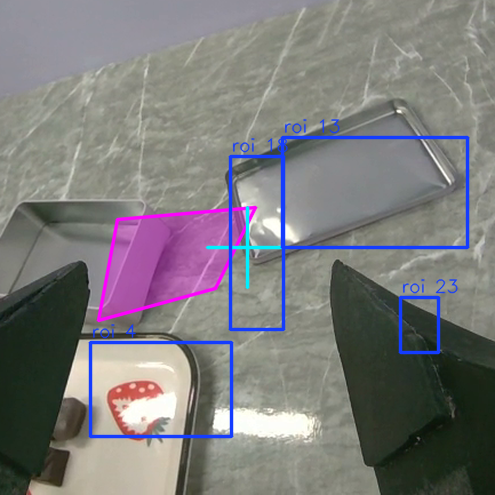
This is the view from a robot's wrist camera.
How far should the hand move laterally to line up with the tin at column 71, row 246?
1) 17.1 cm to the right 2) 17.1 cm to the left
2
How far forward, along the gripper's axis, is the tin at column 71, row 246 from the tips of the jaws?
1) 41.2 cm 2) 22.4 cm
2
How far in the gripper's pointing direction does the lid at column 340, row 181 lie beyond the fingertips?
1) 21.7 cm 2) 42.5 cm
1
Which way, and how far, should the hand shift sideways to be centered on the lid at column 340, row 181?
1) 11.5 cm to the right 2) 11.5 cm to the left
1
